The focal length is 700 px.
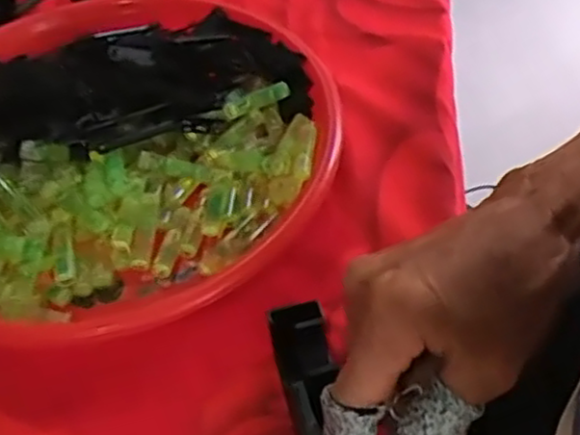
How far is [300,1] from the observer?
511 mm

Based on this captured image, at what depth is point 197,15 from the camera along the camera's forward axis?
47.1 cm

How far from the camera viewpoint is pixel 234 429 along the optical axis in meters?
0.320

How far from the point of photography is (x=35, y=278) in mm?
369

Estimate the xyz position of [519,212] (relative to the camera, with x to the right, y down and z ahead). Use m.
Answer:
(0.091, -0.002, 0.268)

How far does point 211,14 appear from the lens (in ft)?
1.516

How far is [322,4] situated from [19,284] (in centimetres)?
28.3

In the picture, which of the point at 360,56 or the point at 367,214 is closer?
the point at 367,214

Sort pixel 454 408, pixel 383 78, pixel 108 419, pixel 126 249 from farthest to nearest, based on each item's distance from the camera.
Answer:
1. pixel 383 78
2. pixel 126 249
3. pixel 108 419
4. pixel 454 408

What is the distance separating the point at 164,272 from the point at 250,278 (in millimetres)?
54

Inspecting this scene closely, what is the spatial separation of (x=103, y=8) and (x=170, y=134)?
0.129m

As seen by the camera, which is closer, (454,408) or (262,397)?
(454,408)

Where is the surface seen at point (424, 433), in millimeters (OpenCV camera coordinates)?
(50, 80, 259)

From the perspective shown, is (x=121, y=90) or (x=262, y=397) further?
(x=121, y=90)

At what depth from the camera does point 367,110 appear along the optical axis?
430 millimetres

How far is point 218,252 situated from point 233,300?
44 millimetres

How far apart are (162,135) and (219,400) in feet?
0.498

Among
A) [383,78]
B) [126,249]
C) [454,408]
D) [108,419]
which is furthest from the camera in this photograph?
[383,78]

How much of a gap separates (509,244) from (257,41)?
9.74 inches

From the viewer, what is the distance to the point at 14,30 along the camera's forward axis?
0.460m

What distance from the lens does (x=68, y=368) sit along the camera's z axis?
0.326m

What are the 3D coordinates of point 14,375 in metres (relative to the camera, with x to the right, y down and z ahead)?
(-0.119, 0.069, 0.331)

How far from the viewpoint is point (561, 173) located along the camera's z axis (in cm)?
27.7
